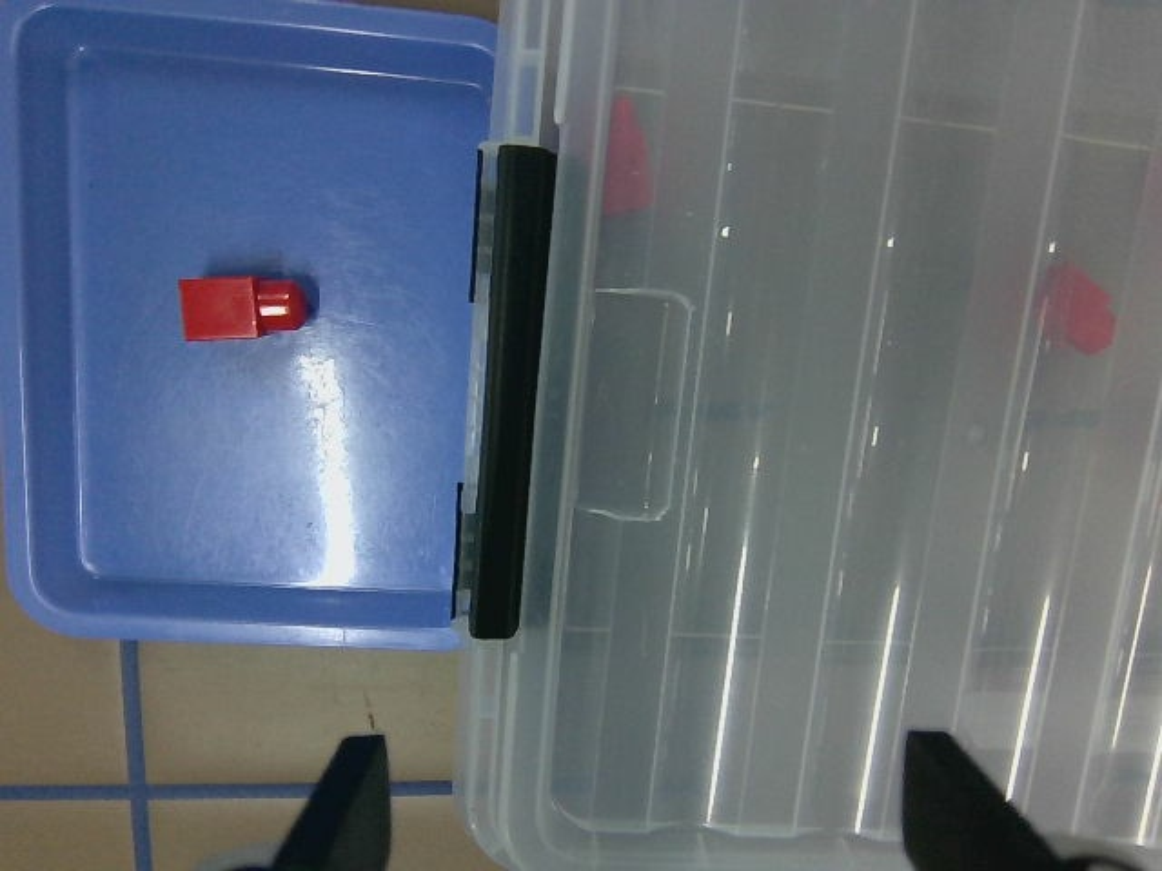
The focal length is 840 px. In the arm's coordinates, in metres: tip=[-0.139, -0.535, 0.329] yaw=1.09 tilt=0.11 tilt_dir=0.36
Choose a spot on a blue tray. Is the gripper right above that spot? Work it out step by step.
Blue tray: pixel (207, 490)
Where the gripper would land: (584, 515)
Error right in the picture ≈ -0.198 m
Error up in the picture ≈ -0.024 m, ignoring height (the point only appears above the landing spot because of the viewpoint)
Picture right, in the arm's axes = (cos(yaw), sin(yaw)) = (cos(1.09), sin(1.09)) = (0.462, 0.887)
Picture up, in the arm's axes = (-sin(yaw), cos(yaw)) = (-0.887, 0.462)
Move = error right * picture right + error up * picture up = -0.198 * (0.462, 0.887) + (-0.024) * (-0.887, 0.462) = (-0.070, -0.187) m
Goal = tip + move = (-0.139, -0.535) + (-0.070, -0.187) = (-0.209, -0.722) m
Length of the move = sqrt((-0.070)^2 + (-0.187)^2) = 0.200 m
Lined up (within 0.02 m)? 0.200 >= 0.02, so no
